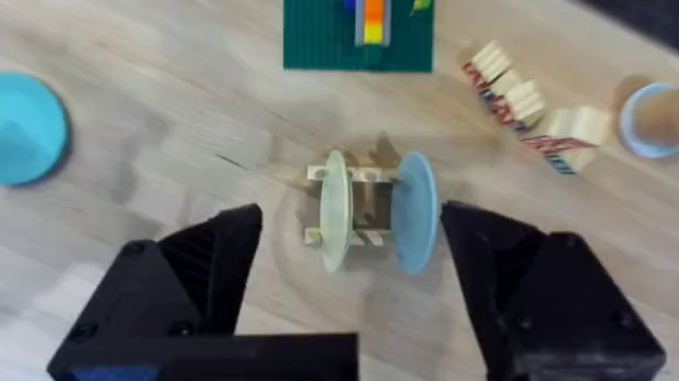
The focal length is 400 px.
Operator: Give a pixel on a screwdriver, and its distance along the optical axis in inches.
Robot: I can't see the screwdriver here.
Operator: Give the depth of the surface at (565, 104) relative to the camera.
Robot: 17.3 inches
